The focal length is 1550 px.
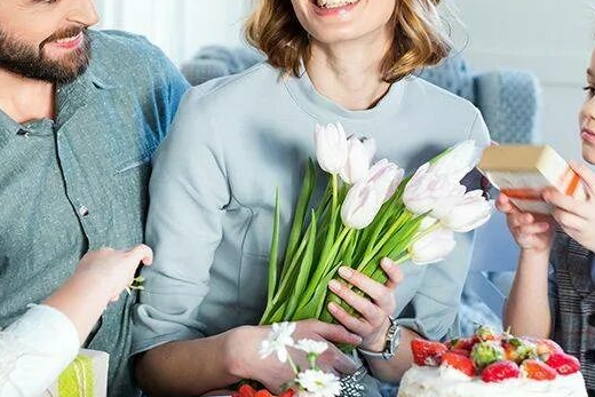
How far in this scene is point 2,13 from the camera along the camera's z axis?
214 cm

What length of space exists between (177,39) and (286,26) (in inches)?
96.4

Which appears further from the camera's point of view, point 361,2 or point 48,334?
point 361,2

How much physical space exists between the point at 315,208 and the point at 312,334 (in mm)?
228

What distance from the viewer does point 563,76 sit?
188 inches

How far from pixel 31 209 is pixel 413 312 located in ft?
1.81

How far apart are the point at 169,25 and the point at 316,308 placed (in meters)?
2.74

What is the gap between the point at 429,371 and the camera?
59.2 inches

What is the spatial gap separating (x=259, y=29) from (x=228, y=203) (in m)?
0.24

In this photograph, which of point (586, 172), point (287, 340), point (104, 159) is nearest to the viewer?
point (287, 340)

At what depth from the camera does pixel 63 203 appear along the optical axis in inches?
84.9

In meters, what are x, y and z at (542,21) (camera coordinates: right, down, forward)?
(0.76, -0.55, 4.81)

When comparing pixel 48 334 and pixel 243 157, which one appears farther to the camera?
pixel 243 157

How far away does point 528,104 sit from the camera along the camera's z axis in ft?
12.6

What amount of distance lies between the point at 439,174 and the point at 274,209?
1.37 ft

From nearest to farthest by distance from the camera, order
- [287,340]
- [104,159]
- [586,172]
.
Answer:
[287,340] → [586,172] → [104,159]

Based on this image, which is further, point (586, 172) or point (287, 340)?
point (586, 172)

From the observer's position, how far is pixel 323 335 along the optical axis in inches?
73.0

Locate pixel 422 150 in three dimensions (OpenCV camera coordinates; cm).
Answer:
(17, -6, 206)

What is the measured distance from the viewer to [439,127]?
6.82 feet

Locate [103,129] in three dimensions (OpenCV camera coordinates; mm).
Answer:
(-278, -98, 2204)

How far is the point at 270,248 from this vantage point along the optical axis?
6.70 feet

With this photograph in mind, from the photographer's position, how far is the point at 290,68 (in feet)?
6.85
